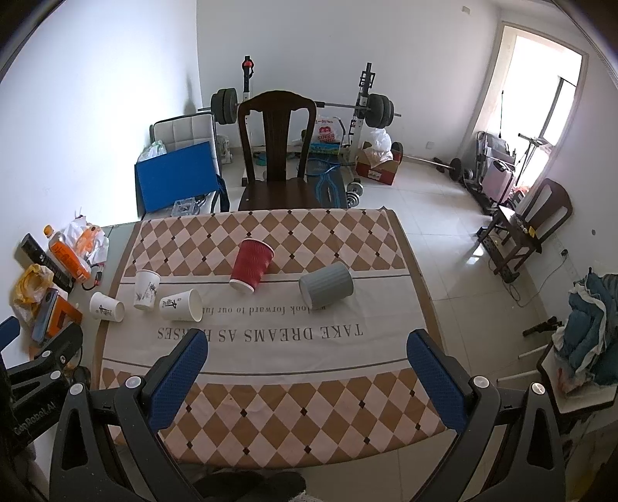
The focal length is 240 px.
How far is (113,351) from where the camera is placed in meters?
0.424

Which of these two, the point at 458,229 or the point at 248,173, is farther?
the point at 458,229

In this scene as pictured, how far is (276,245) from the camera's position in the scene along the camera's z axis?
65.6cm

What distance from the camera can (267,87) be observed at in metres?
1.716

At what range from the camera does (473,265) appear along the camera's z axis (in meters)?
1.626

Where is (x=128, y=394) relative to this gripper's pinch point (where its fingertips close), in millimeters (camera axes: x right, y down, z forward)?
(-66, 12, -71)

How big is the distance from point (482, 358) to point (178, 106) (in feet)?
9.227

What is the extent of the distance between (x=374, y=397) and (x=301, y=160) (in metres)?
1.256

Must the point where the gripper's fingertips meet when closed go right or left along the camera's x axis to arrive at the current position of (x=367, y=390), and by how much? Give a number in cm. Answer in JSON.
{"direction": "right", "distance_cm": 12.8}

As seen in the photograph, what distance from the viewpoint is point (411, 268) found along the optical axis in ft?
2.113

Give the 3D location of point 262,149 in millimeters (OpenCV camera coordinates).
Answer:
(-444, -1137, 2181)

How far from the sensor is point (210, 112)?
106.4 cm

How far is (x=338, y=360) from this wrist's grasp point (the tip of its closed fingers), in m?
0.401

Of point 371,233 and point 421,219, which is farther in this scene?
point 421,219

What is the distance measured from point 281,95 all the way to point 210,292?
1.063 metres

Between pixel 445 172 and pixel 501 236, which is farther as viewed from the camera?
pixel 445 172

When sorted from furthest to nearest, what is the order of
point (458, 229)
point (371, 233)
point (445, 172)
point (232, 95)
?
point (445, 172) > point (458, 229) > point (232, 95) > point (371, 233)

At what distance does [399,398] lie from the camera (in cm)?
43.2

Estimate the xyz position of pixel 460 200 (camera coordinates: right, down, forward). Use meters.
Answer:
(1.691, -0.676, 2.171)

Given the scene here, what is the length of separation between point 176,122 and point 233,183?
94.1cm

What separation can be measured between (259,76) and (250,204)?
139.3 cm

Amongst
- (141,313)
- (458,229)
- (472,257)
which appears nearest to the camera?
(141,313)

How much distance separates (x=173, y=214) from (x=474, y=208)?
278.6 centimetres

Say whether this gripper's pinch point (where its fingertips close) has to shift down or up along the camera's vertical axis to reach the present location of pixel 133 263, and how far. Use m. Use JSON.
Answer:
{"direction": "up", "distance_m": 0.033}

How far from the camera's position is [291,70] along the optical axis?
63.14 inches

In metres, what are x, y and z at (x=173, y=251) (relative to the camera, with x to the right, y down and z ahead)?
(-0.391, -0.033, 0.619)

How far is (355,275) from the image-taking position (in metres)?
0.616
